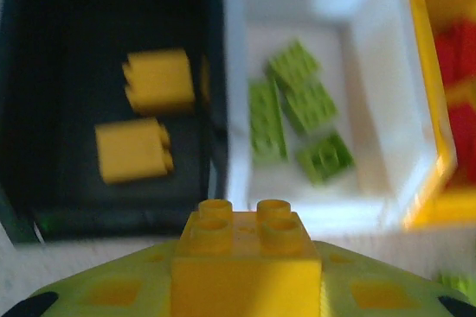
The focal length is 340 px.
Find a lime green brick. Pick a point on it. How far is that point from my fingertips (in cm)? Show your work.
Where the fingertips would meet: at (245, 259), depth ~ 9.3 cm
Lime green brick: at (292, 66), depth ~ 25.7 cm
Forward = object depth - fingertip depth = 25.7 - 9.3 = 16.4 cm
Right of the fingertips ~ 3.7 cm
Down from the fingertips ~ -8.7 cm
Total distance = sqrt(forward**2 + right**2 + down**2) = sqrt(16.4**2 + 3.7**2 + (-8.7)**2) = 18.9 cm
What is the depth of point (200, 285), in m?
0.068
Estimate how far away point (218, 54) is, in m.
0.187
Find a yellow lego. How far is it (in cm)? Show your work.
Pixel: (132, 147)
Edge pixels: (98, 154), (168, 145)
Span in pixels = sqrt((168 - 98)**2 + (154 - 145)**2) = 71 px
Physical span ~ 4.3 cm
Depth = focal length * physical span / span in pixels = 340 * 4.3 / 71 = 20.6 cm
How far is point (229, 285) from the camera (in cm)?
6.8
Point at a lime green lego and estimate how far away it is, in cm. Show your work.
Pixel: (269, 147)
Edge pixels: (259, 81), (271, 162)
Span in pixels = sqrt((271 - 259)**2 + (162 - 81)**2) = 82 px
Physical span ~ 6.3 cm
Depth = focal length * physical span / span in pixels = 340 * 6.3 / 82 = 26.1 cm
